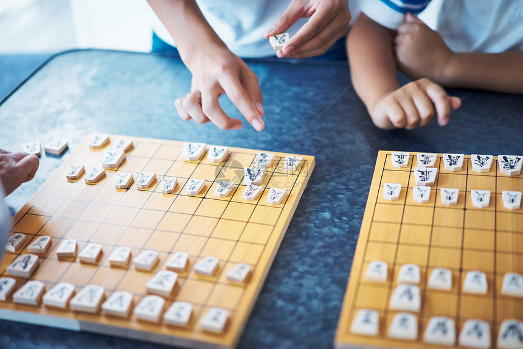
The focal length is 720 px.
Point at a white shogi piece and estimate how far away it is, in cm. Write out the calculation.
Position in the image: (88, 299)
Endpoints: (71, 309), (104, 289)
Apparent span = sqrt((104 - 71)^2 + (309 - 289)^2) = 39 px
True span: about 3.3 cm
Depth = focal length * true span / apparent span = 720 * 3.3 / 39 = 60.9 cm
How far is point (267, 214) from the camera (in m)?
0.696
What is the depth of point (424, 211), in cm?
67.7
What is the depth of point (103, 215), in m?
0.714
